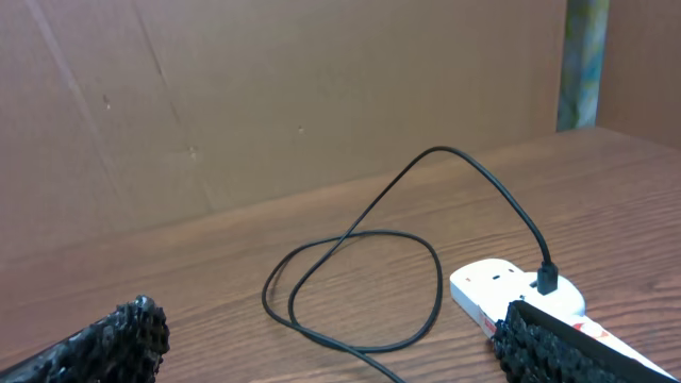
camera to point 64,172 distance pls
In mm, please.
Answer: about 587 mm
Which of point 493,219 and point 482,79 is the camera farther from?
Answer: point 482,79
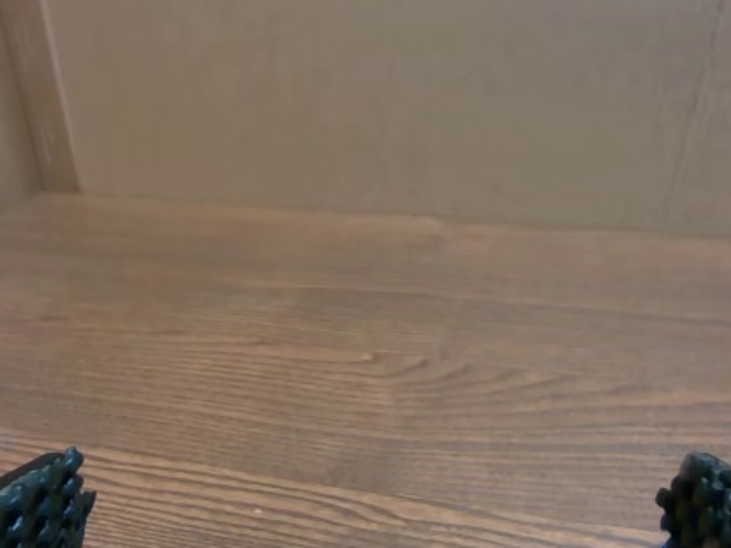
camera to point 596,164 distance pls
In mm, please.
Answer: about 573 mm
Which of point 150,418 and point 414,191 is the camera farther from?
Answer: point 414,191
